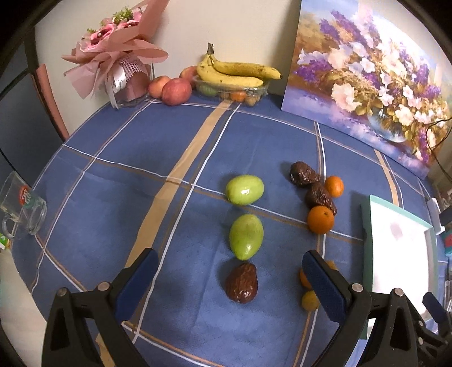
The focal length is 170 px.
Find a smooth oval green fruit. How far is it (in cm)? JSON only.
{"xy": [247, 229], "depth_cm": 17.8}
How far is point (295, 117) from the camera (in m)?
0.363
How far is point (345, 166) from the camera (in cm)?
28.3
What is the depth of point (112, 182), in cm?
23.7
